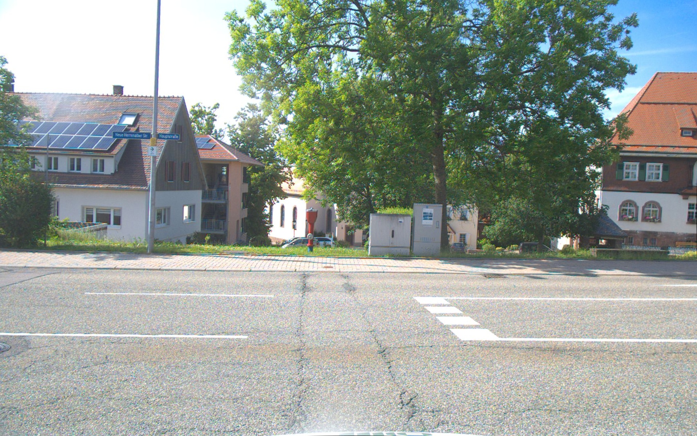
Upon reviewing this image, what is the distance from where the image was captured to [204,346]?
6.33m

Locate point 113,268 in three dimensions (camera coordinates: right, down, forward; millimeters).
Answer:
(-5363, 1148, 13053)

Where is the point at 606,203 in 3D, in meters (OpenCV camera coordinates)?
(24.92, -1.01, 57.99)

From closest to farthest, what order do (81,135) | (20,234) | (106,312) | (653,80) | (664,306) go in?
(106,312) < (664,306) < (20,234) < (81,135) < (653,80)

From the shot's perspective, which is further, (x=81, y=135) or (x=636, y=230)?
(x=636, y=230)

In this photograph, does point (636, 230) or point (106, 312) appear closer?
point (106, 312)

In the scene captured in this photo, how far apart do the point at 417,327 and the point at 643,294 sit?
556cm

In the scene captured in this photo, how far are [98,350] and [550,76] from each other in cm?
1297

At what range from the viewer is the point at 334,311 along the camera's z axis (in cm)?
860

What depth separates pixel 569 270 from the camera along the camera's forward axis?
46.8ft

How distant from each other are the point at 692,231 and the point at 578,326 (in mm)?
56774

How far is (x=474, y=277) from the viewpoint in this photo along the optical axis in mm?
12785

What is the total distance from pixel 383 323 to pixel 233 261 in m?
7.47

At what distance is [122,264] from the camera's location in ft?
44.8

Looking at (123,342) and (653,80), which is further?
(653,80)

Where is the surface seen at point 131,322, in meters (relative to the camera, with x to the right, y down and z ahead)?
(-2.86, 1.32, 7.50)

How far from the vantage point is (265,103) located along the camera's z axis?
2052 cm

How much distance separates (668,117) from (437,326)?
6044 cm

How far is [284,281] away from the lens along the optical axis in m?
11.5

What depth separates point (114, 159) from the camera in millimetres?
38510

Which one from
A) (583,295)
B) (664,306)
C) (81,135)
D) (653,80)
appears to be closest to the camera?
(664,306)

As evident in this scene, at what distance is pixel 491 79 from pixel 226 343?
39.9ft

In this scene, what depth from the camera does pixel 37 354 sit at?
5950 millimetres
